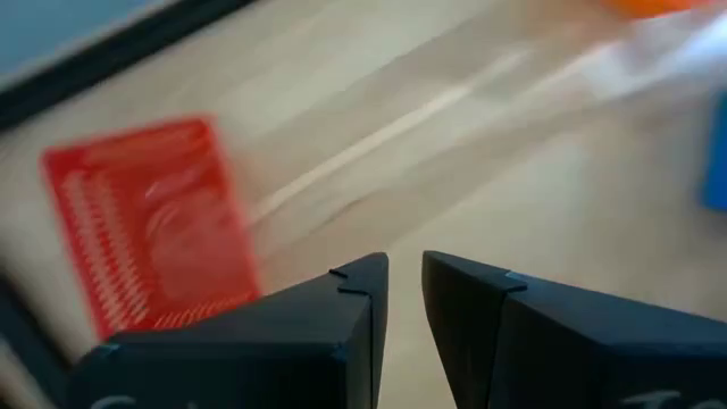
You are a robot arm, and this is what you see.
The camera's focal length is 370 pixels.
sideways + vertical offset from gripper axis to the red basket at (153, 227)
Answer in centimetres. Left 18.3 cm; down 5.9 cm.
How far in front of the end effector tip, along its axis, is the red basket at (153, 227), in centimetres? About 17.6 cm.
